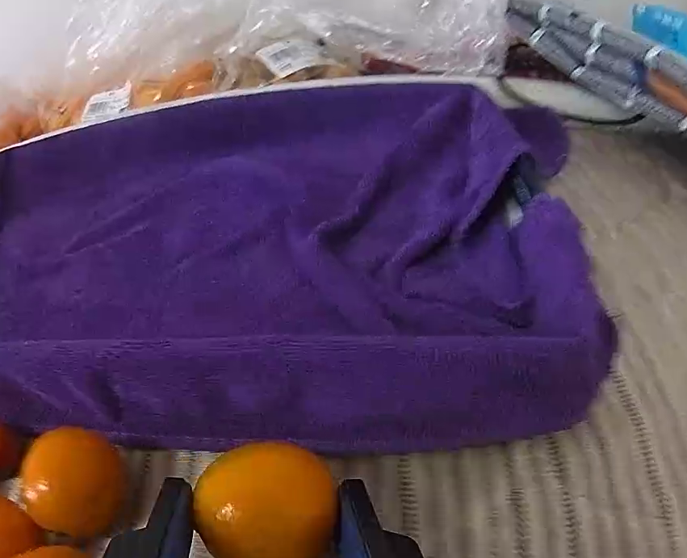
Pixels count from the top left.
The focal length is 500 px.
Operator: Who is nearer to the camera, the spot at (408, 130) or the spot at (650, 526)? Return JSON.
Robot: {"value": "spot at (650, 526)"}
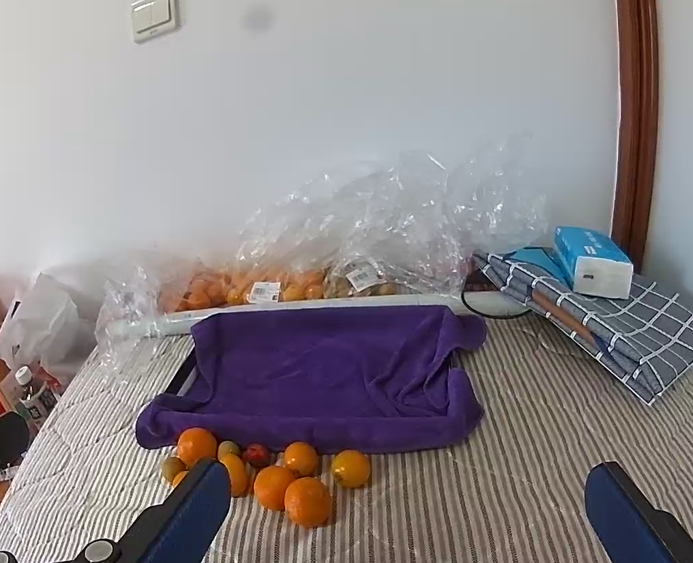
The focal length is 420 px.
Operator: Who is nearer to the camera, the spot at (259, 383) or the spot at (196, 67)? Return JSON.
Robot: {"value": "spot at (259, 383)"}
